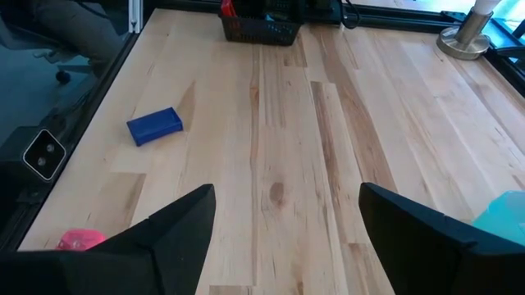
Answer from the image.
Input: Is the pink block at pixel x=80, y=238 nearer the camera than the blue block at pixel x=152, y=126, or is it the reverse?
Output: The pink block
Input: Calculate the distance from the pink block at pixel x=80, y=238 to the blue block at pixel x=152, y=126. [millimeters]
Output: Roughly 158 mm
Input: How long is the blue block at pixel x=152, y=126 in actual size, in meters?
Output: Roughly 0.061 m
